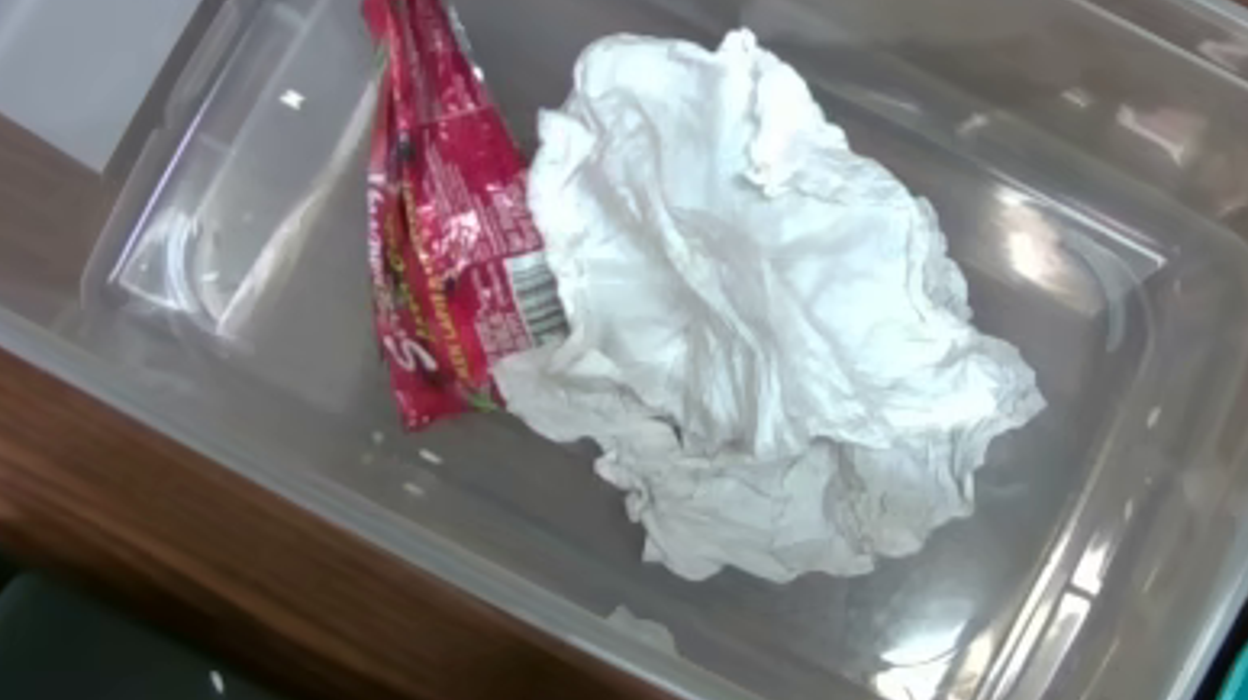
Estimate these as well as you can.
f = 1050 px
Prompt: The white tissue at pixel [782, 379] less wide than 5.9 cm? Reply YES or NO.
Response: NO.

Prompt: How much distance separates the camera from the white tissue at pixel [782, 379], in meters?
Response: 0.288 m.

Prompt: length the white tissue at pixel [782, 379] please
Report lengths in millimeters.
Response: 163 mm.

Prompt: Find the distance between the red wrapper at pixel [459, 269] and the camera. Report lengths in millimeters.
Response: 297 mm.

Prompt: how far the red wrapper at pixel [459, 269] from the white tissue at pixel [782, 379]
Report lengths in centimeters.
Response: 9.7 cm.

